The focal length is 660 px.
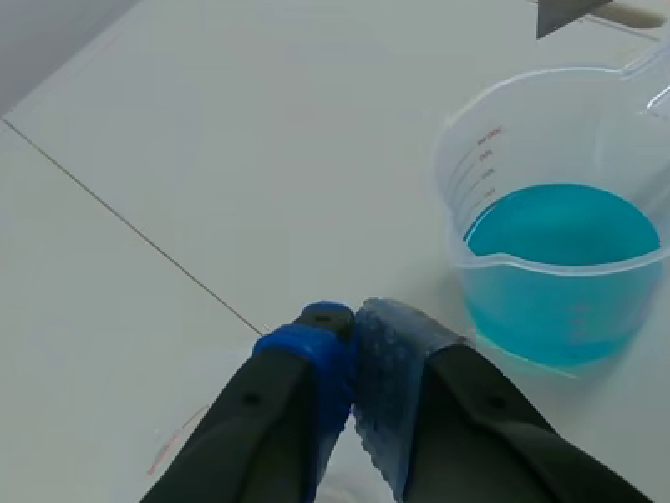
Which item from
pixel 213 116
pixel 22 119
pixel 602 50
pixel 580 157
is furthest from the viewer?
pixel 22 119

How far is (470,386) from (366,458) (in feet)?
0.66

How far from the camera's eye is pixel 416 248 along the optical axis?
0.32 m

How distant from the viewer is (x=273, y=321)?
31.5cm

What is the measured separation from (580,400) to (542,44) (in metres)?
0.21

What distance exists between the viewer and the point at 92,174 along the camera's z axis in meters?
0.40

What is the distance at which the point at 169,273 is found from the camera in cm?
34.6

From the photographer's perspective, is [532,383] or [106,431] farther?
[106,431]

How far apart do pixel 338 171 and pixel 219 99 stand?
0.11 meters

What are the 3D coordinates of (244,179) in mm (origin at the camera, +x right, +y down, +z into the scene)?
(-51, -40, 373)

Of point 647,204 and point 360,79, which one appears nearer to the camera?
point 647,204

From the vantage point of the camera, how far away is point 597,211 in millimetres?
283

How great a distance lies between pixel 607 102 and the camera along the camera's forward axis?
25.7cm

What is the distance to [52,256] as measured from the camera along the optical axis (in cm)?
37.2

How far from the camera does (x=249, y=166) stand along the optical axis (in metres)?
0.38

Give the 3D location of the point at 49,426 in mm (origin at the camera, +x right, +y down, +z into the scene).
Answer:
(-140, 86, 308)

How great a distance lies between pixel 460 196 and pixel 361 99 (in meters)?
0.14

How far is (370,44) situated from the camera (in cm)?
41.6

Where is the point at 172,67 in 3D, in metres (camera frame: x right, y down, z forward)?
(-0.109, -0.123, 0.446)

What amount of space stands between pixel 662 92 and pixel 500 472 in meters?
0.22

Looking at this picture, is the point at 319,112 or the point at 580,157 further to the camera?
the point at 319,112

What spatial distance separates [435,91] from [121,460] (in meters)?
0.26

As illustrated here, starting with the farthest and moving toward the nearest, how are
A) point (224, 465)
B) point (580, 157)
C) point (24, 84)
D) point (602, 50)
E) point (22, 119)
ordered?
point (24, 84) → point (22, 119) → point (602, 50) → point (580, 157) → point (224, 465)
